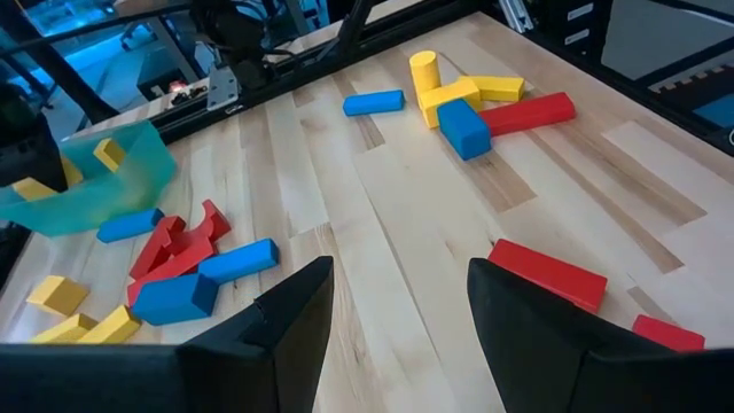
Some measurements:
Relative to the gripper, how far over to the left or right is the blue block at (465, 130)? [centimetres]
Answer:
Something like 7.8 cm to the right.
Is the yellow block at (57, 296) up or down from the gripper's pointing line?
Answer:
The gripper should go down.
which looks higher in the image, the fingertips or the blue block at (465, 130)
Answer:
The blue block at (465, 130) is higher in the image.
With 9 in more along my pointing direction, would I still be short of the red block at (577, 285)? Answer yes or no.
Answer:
No.
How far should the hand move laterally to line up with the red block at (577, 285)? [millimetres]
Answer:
From here, 126 mm to the right.
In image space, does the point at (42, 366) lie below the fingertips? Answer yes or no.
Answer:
Yes.
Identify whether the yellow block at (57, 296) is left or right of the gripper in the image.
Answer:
Going by the photo, left.
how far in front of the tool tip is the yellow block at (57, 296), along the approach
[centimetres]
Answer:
Roughly 21.8 cm.
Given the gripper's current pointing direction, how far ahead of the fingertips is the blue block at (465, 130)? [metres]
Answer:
About 0.259 m, forward only.
